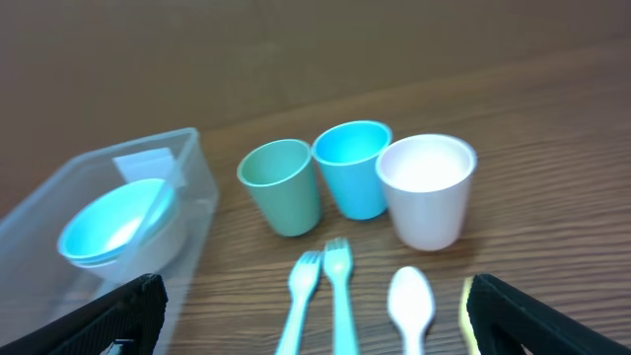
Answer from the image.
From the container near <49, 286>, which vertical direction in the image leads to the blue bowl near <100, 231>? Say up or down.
up

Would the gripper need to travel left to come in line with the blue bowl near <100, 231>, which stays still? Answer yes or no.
yes

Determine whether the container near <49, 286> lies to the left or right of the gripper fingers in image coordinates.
left

